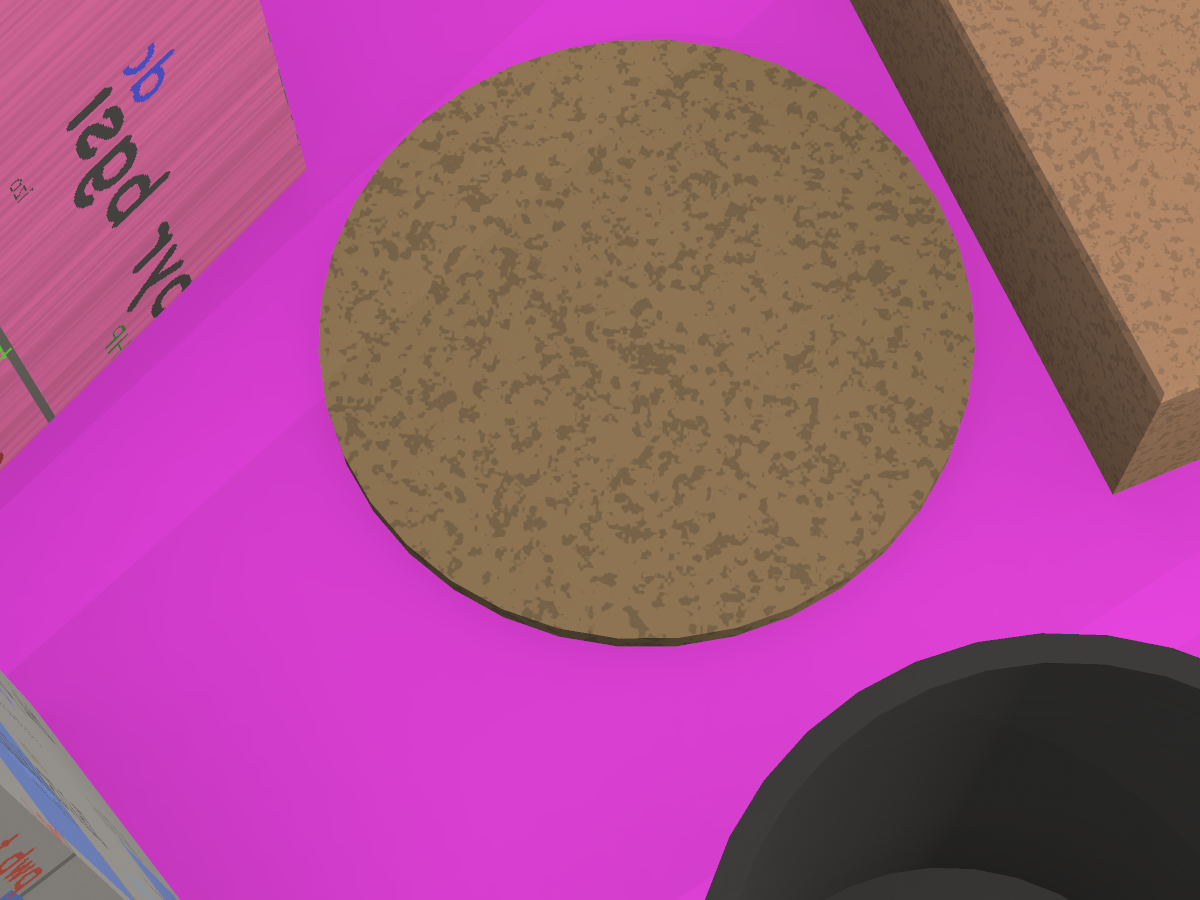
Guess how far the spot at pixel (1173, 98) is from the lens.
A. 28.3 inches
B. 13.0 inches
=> B
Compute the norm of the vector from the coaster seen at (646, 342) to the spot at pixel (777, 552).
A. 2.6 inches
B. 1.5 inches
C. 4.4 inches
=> B
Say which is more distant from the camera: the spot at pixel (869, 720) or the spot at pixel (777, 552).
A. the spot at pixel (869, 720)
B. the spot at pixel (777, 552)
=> B
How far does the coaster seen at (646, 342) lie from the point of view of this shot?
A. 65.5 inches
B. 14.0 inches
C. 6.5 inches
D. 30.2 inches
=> B
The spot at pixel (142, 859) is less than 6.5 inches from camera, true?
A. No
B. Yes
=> A
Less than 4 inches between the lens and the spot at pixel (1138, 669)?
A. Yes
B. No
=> B
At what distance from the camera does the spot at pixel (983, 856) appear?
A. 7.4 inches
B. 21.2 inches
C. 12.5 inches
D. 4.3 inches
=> C
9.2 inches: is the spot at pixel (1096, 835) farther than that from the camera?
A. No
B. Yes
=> B
